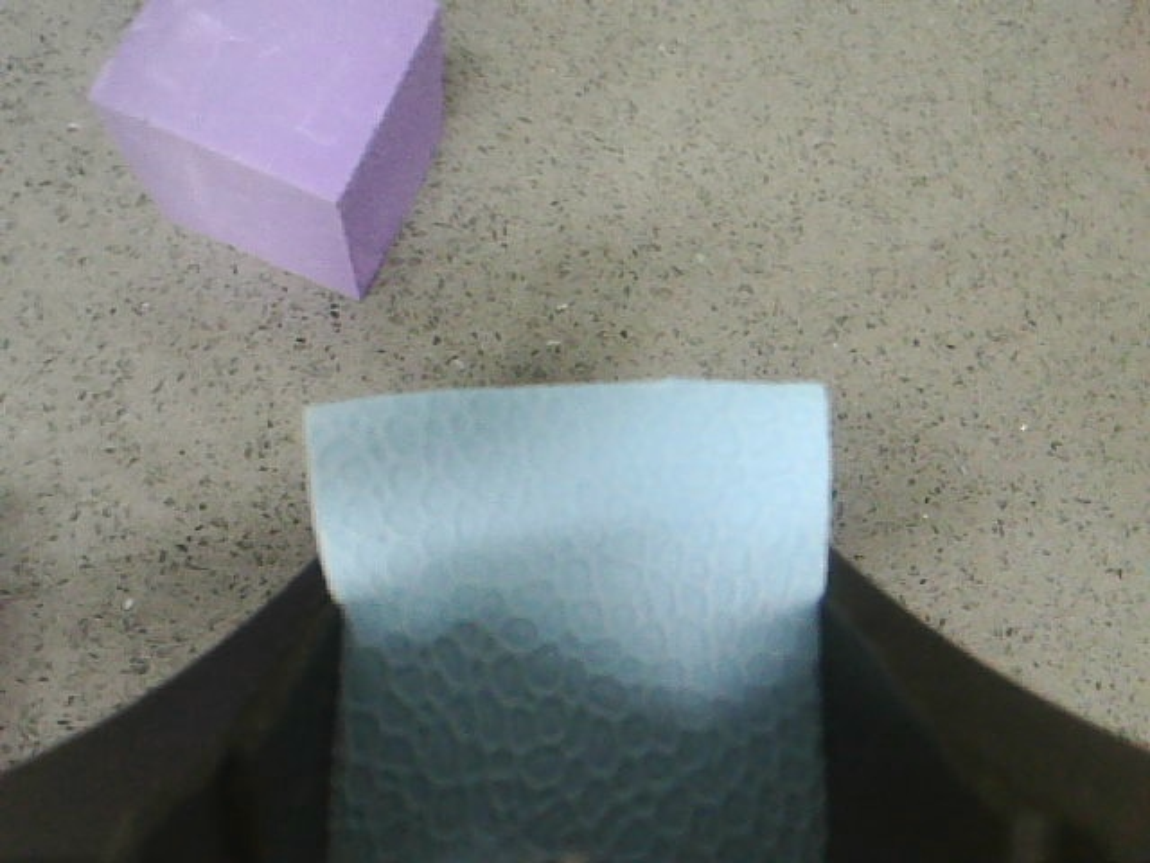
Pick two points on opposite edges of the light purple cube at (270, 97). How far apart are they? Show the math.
Real span ≈ 8.2 cm
Edge pixels: (126, 36), (429, 164)
Span in pixels = √((429 − 126)² + (164 − 36)²) = 329 px
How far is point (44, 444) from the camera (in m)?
0.229
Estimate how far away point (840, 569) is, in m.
0.104
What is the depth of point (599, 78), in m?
0.286
